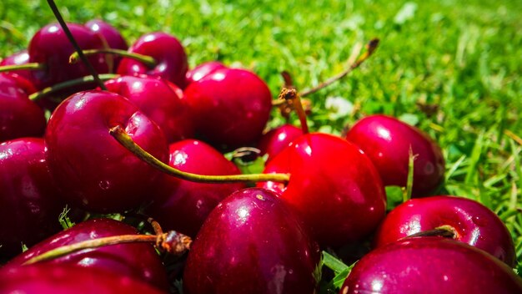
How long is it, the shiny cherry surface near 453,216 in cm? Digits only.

2.4

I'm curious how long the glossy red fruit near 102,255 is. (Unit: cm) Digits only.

2.5

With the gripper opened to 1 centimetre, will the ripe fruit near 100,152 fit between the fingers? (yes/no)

No.

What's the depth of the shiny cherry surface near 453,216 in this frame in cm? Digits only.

14.1

